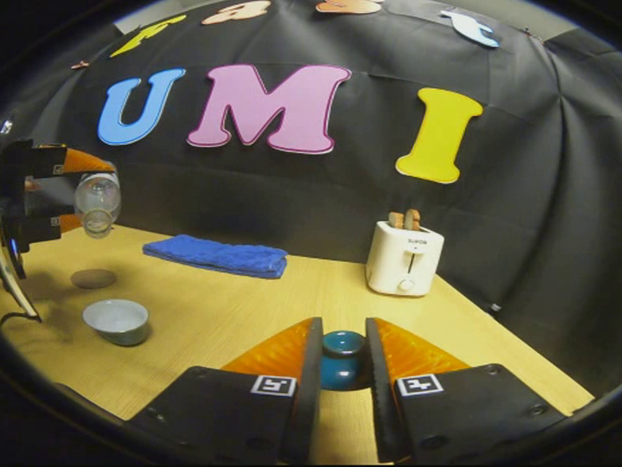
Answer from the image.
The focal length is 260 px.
Input: What's the distance to pixel 417,136 from the camera position in inches?
Output: 22
Input: camera to pixel 505,206 distance pls
I need it in inches.
Output: 21
Input: Depth reading at pixel 160,267 in inches?
Output: 19
Input: What is the depth value of pixel 452,115 in inches?
Output: 20
